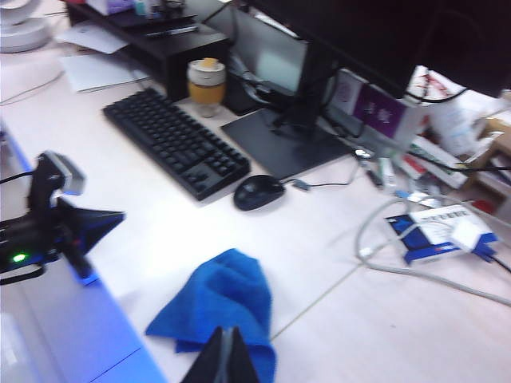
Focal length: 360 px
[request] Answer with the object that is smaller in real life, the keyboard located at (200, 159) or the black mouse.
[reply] black mouse
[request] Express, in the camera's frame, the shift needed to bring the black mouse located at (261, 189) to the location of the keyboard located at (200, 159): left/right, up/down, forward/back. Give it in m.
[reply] 0.123 to the left / 0.059 up / 0.046 forward
